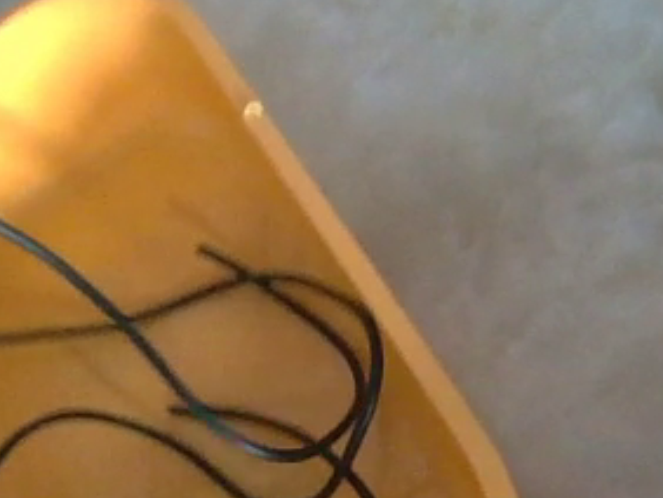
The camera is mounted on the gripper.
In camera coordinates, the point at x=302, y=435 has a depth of 27 cm.
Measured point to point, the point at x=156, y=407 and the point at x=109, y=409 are 2 cm apart.
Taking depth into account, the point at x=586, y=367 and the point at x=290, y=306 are 9 cm apart.
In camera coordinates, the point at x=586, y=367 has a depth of 26 cm.
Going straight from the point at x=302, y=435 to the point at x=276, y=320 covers 4 cm.
